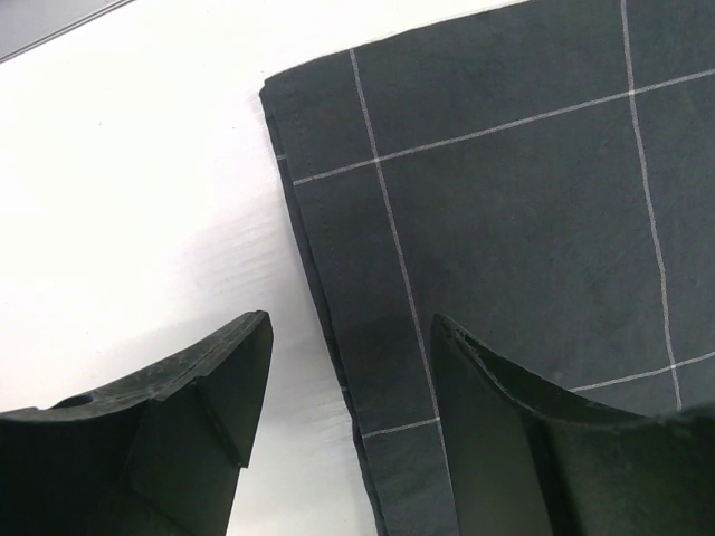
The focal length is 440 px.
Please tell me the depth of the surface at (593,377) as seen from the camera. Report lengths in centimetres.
about 16.2 centimetres
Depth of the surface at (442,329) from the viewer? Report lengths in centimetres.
about 12.2 centimetres
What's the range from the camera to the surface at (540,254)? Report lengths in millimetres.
about 155 millimetres
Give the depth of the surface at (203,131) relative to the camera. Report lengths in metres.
about 0.155 metres
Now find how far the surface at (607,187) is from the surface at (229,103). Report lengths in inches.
about 5.3 inches
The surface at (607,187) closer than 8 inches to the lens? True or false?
true
